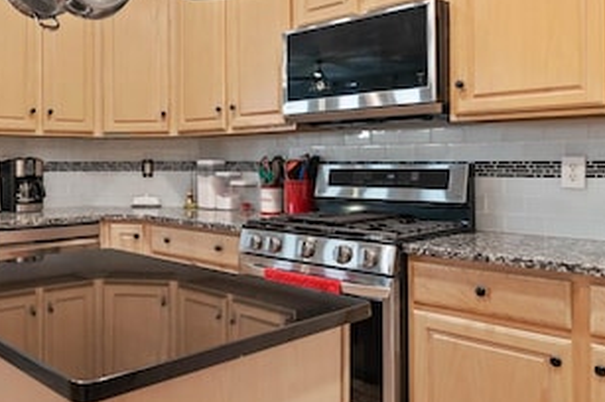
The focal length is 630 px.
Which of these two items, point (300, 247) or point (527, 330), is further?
point (300, 247)

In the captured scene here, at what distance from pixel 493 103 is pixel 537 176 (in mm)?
396

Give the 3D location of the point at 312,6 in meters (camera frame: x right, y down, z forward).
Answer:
(0.04, -0.90, 2.94)

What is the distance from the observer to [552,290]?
2.07 metres

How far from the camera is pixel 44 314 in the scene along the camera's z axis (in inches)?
44.4

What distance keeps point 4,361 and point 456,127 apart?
2.28m

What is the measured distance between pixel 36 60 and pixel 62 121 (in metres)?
0.36

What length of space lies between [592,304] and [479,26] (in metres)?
1.06

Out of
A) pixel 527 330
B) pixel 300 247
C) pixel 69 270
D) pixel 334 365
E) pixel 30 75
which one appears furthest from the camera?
pixel 30 75

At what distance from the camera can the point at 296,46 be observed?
295 cm

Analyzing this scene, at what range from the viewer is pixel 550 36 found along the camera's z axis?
2345 millimetres

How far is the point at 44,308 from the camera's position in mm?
1165

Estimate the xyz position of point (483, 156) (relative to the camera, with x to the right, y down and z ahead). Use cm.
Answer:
(73, -19, 283)

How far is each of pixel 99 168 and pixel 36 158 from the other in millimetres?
475

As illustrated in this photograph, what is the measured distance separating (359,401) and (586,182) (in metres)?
1.16

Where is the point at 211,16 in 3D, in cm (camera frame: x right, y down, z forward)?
(-49, -100, 336)

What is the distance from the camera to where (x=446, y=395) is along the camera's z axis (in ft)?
7.57

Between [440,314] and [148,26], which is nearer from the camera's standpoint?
[440,314]

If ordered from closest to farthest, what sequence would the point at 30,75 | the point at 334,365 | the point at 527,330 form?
the point at 334,365 → the point at 527,330 → the point at 30,75

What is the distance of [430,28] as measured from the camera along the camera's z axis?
2522mm

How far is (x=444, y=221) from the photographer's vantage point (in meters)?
2.79

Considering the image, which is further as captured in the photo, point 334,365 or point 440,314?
point 440,314

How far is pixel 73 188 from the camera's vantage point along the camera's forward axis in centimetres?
373
